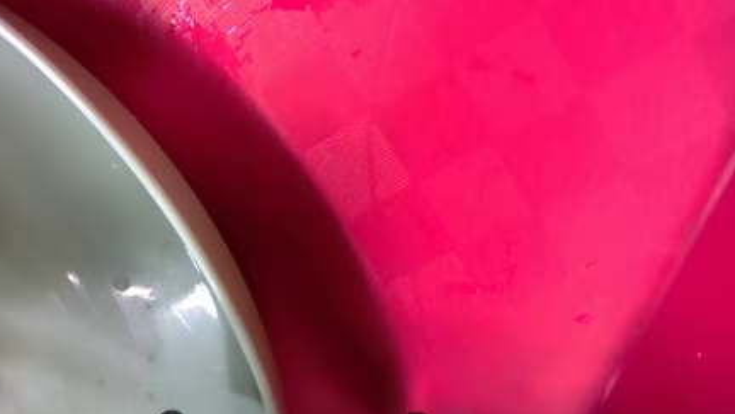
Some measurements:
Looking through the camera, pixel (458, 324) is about 3.6 inches away.
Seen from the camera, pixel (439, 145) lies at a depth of 3.2 inches.
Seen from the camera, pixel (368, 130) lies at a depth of 3.2 inches.
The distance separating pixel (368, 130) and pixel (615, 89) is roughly 1.3 inches.
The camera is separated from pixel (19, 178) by 3.3 inches.
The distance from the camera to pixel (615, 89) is 3.0 inches.
